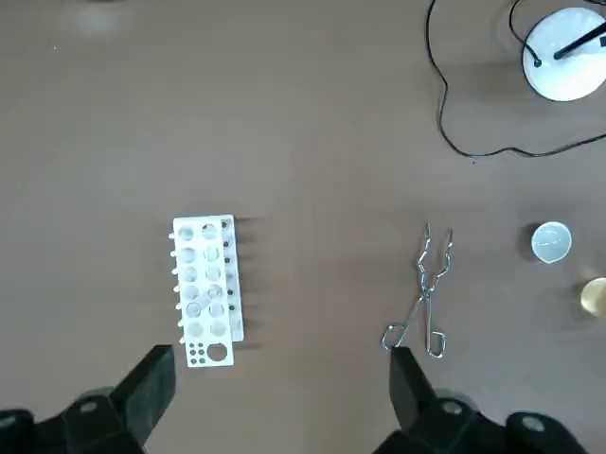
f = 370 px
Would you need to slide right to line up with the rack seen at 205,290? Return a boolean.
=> false
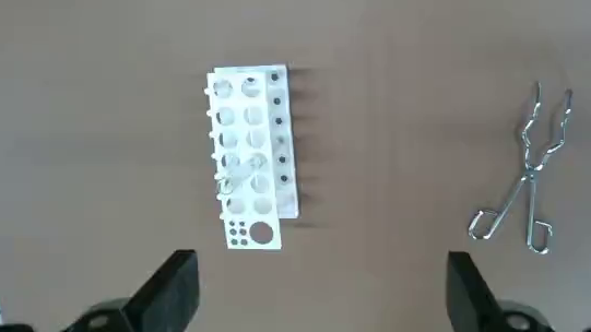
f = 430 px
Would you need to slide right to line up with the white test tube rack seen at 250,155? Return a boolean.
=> false
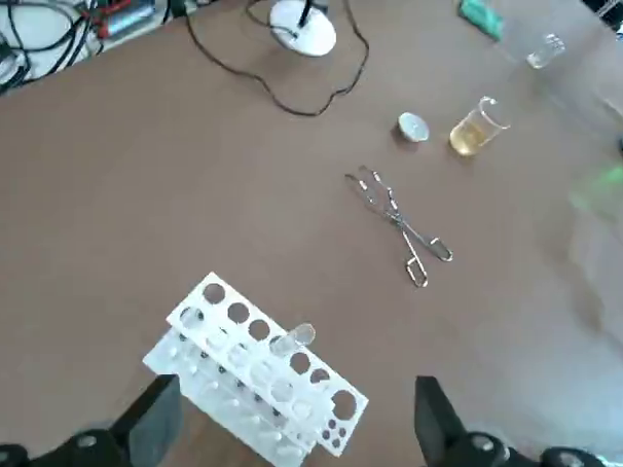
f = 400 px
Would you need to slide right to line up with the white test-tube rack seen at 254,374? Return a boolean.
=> false
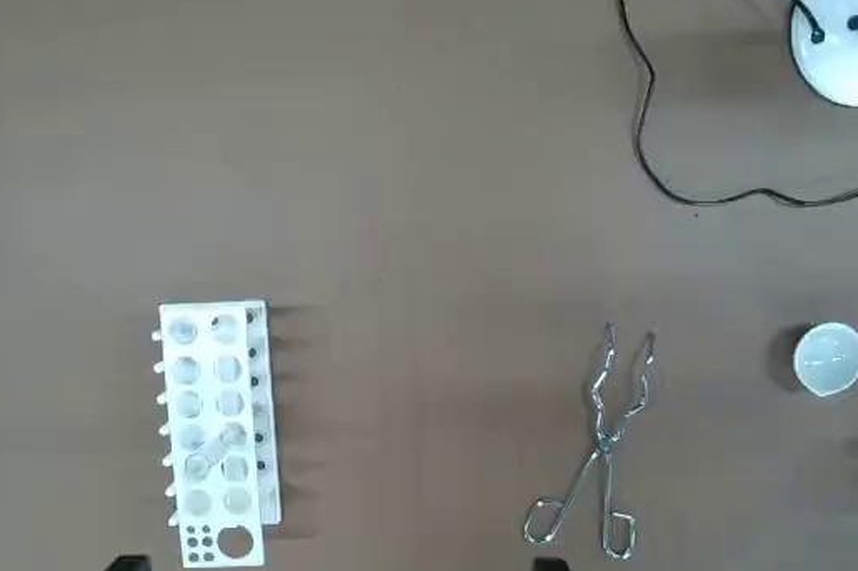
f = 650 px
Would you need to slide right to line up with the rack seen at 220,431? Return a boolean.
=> false
